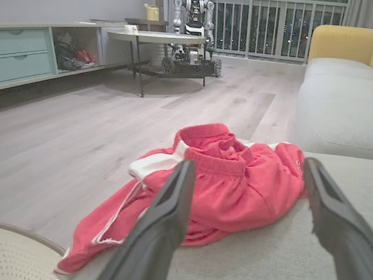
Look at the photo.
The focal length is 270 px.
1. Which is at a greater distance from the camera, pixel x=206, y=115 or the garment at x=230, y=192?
Pixel x=206, y=115.
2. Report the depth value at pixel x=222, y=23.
13.7 feet.
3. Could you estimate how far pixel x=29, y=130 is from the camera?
5.4 feet.
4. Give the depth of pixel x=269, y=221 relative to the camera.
1.0 feet.
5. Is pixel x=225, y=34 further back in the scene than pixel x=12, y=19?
Yes.
